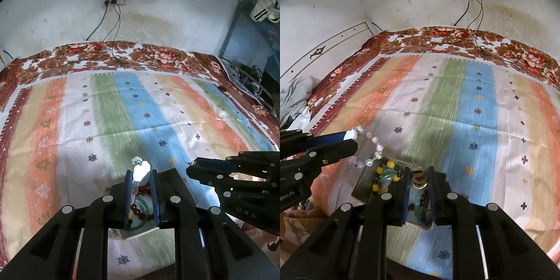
what depth is the striped bedspread near (117, 120) at
Report lengths in m. Return JSON.
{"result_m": 0.396}
What is the direct line distance between the spot at (112, 106) and the striped bedspread near (117, 120)? Report lengths in m. Return JSON.
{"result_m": 0.075}
Which has the lower depth value, the spot at (75, 121) or the spot at (112, 106)? Return JSON.
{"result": "spot at (75, 121)"}
From the viewpoint of this shot, is the spot at (142, 130) under 0.7m away? Return JSON.
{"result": true}
What's the camera's distance to the spot at (132, 94)? Report lengths in m. Return JSON.
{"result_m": 0.502}
